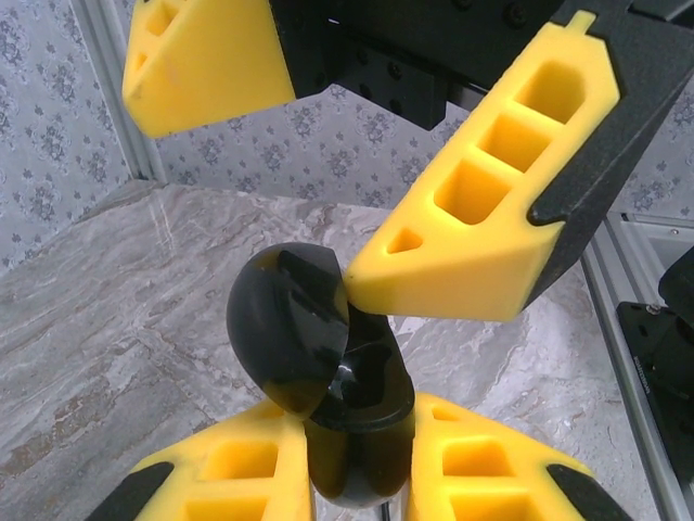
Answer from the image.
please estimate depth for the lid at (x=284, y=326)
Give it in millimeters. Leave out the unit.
66
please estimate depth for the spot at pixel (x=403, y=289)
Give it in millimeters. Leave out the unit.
81
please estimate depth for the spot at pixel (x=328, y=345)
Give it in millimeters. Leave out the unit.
67
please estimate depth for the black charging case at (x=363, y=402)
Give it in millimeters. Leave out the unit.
76
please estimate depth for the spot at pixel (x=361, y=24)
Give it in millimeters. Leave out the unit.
148
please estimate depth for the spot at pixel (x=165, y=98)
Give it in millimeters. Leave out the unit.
125
